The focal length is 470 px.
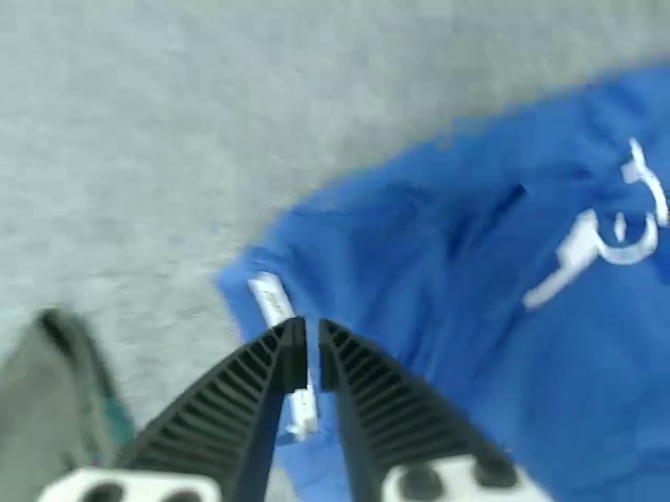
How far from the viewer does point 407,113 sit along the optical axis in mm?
233

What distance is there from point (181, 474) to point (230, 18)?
246 millimetres

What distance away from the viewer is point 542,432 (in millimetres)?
197

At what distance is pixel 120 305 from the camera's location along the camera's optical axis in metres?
0.240

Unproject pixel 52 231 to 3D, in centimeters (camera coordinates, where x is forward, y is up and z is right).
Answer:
(25.3, 1.1, -15.0)

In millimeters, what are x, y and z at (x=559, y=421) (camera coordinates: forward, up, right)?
(197, -71, 94)

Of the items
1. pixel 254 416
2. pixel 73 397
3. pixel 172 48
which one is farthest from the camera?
pixel 172 48

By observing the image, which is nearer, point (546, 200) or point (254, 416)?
point (254, 416)

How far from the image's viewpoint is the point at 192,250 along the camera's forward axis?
23.9 centimetres

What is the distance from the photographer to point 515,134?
21.6cm

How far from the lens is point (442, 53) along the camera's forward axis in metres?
0.236

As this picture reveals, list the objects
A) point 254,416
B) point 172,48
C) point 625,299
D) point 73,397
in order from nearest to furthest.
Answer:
1. point 254,416
2. point 625,299
3. point 73,397
4. point 172,48

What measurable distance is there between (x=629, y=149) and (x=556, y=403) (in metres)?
0.114

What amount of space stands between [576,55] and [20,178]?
0.295m

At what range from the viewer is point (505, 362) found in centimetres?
20.4

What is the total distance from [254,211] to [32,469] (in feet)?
0.522

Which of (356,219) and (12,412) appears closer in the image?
(356,219)

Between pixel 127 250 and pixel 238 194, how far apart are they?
65 mm

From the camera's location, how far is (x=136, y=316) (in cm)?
23.8

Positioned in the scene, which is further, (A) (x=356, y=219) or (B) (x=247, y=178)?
(B) (x=247, y=178)

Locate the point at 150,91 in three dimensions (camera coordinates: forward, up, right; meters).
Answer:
(0.257, 0.087, -0.100)

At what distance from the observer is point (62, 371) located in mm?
230

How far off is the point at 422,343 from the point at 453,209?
0.200 ft
